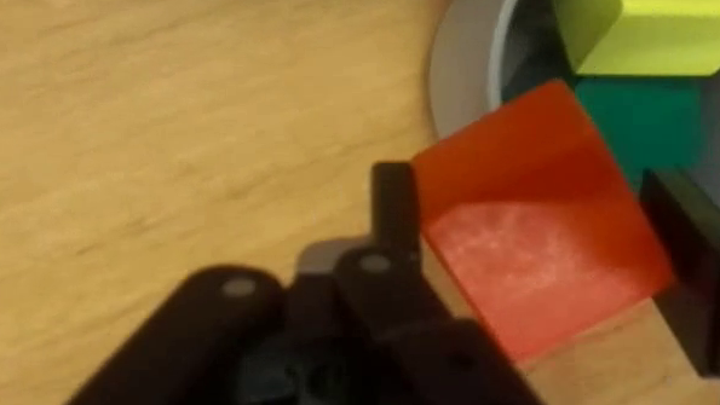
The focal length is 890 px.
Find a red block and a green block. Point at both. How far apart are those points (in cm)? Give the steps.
Red block: at (542, 224), depth ≈ 15.8 cm
Green block: at (646, 121), depth ≈ 22.0 cm
Gap in the image plane ≈ 4.2 cm
Depth gap = 22.0 - 15.8 = 6.2 cm
Straight-line distance = √(gap in the image plane² + depth gap²) = √(4.2² + 6.2²) = 7.5 cm
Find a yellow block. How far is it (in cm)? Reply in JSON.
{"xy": [675, 0], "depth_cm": 18.2}
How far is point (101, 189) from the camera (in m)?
0.219
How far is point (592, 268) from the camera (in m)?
0.157
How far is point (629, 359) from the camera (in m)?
0.262
